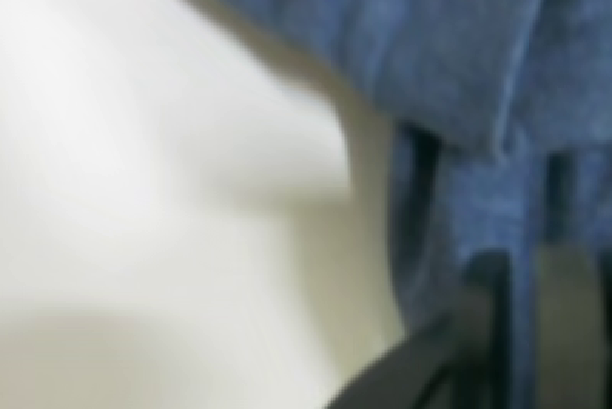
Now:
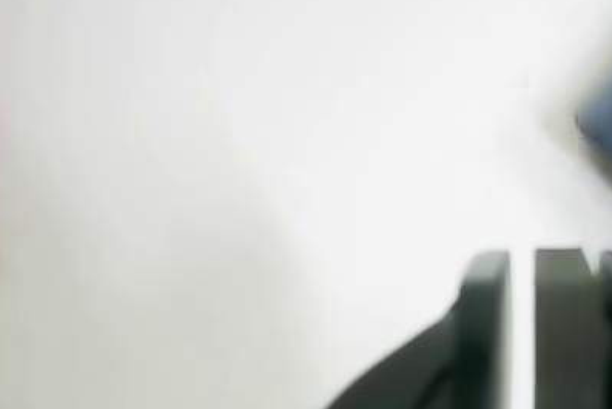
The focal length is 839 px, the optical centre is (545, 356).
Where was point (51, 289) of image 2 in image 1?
out of view
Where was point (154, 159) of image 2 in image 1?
out of view
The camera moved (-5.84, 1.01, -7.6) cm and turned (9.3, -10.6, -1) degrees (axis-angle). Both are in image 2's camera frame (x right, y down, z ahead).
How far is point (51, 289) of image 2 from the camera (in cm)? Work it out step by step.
Same point in image 1: out of view, so can't triangulate
Depth: about 27.4 cm
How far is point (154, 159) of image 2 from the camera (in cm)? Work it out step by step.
Same point in image 1: out of view, so can't triangulate
Depth: about 29.1 cm
